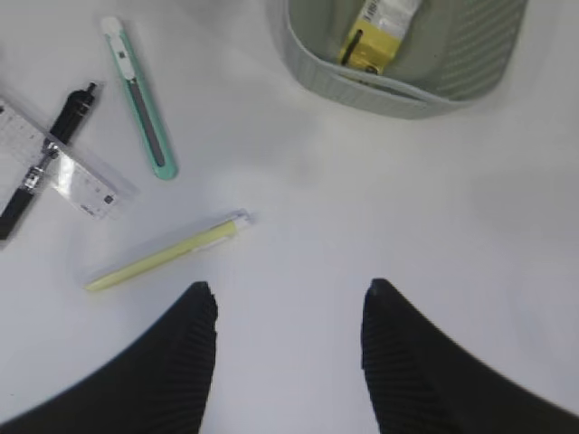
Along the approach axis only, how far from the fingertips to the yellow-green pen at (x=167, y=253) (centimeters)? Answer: 18.5
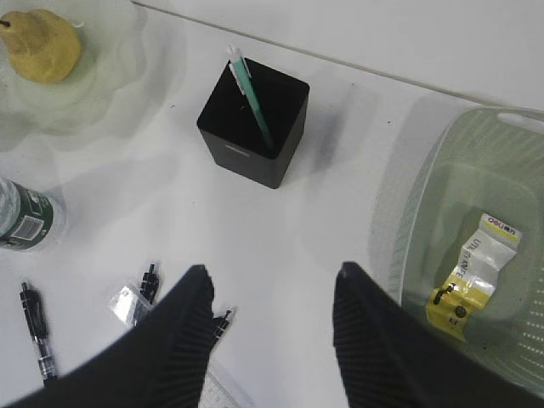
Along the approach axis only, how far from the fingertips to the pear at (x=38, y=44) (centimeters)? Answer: 34.3
